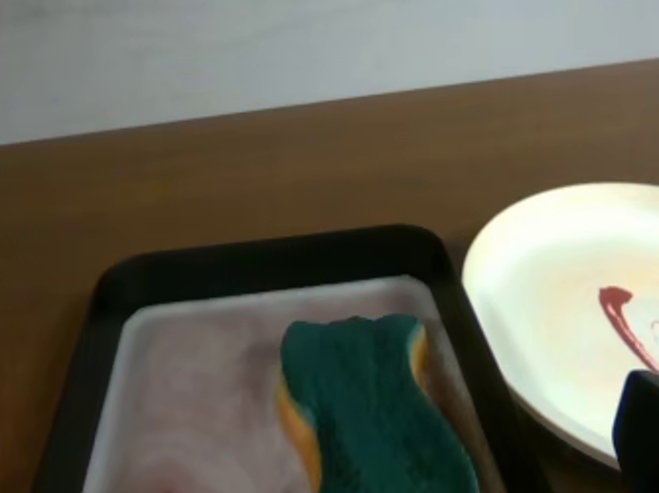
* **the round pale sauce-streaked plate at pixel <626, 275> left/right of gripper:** right
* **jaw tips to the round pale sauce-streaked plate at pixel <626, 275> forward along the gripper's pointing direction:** 21.8 centimetres
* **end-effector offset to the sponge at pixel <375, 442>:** right: 2.8 centimetres, down: 12.7 centimetres, forward: 10.8 centimetres
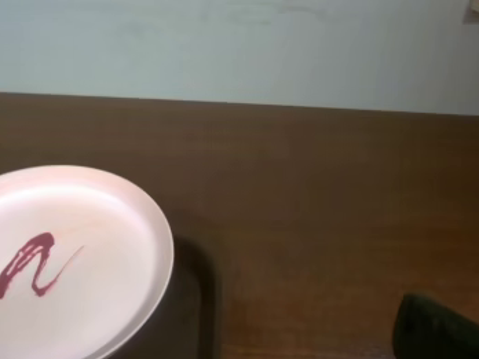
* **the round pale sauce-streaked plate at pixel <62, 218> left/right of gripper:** left
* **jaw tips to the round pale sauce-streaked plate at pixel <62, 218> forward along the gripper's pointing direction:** 23.2 centimetres
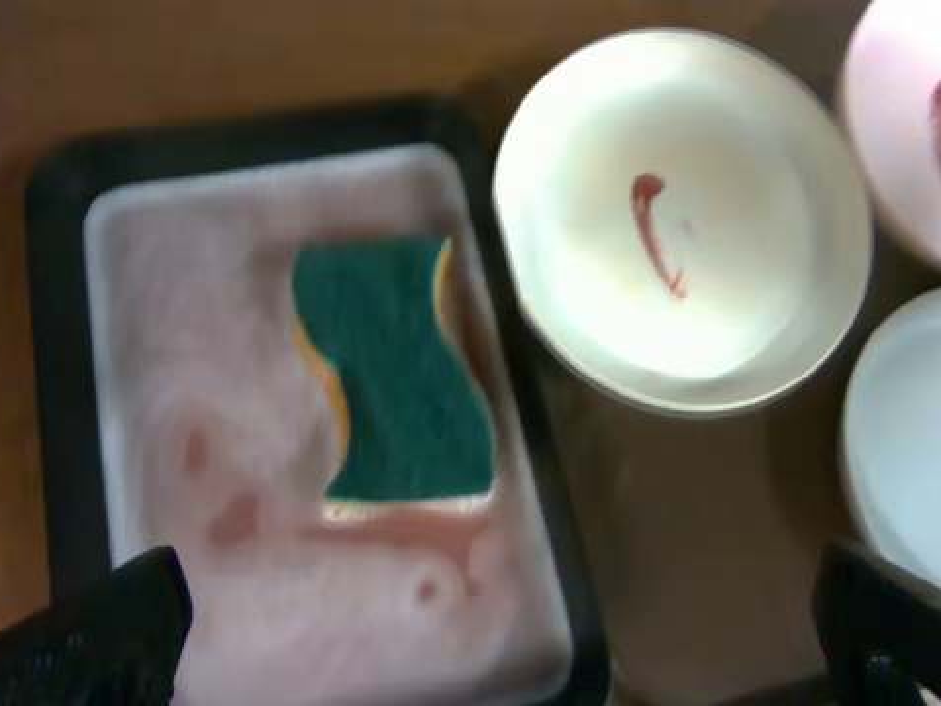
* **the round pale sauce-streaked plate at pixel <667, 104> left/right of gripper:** right
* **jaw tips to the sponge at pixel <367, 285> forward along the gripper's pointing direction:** 18.0 centimetres
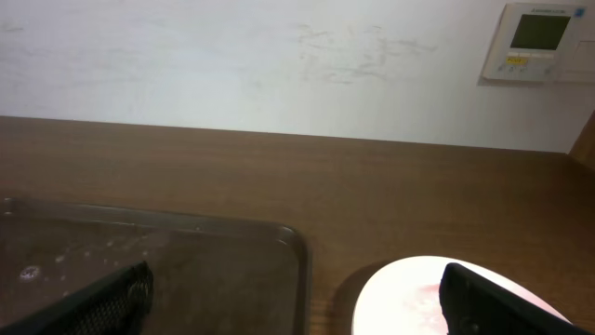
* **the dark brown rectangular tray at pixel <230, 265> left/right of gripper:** left
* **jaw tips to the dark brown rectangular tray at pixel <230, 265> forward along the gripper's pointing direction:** 17.2 centimetres
